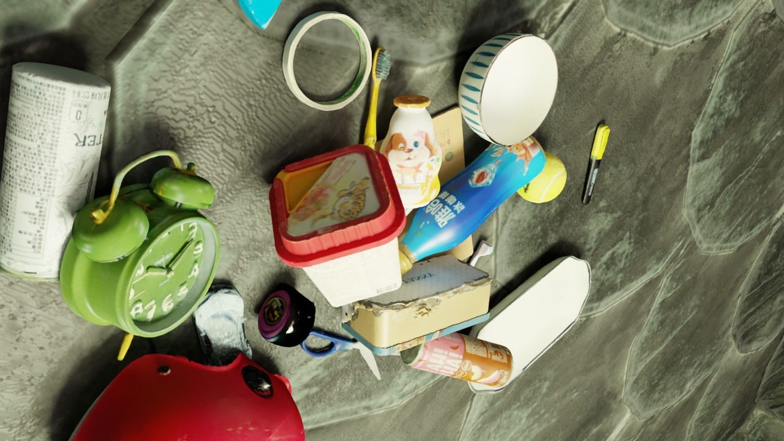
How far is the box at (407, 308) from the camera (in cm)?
64.3
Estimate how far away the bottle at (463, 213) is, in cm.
63.6
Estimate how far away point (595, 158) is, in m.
0.81
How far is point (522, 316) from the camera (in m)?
0.84
